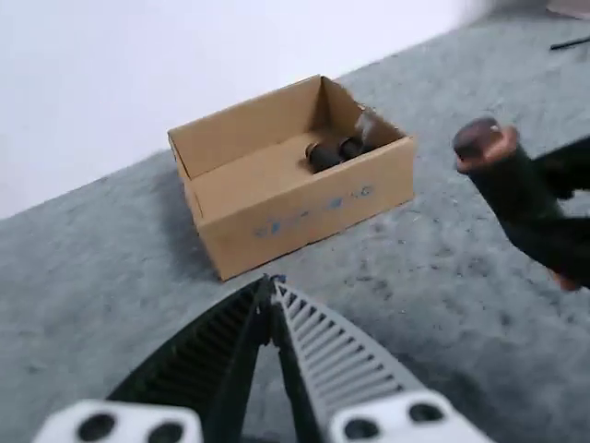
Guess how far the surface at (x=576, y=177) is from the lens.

About 13.0 centimeters.

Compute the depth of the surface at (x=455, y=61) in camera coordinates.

45.1 centimeters or so.

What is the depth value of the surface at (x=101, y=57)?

I'd estimate 39.0 centimeters.

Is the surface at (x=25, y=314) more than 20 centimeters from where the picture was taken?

Yes

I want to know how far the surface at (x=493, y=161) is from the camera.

That's 12.3 centimeters.

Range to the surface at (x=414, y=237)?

27.3 centimeters from the camera.

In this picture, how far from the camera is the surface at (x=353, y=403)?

Depth: 8.1 centimeters.

